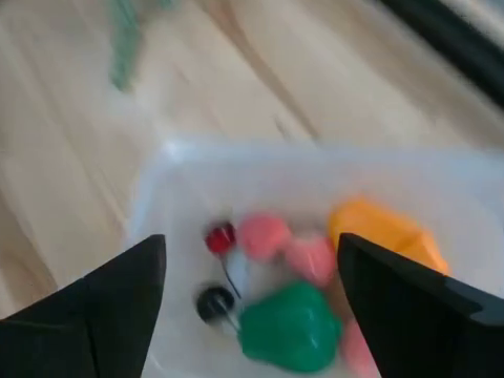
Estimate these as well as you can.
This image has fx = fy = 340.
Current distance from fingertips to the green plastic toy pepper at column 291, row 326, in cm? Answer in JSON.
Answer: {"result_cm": 8.7}
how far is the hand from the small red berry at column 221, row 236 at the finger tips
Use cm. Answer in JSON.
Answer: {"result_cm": 11.3}
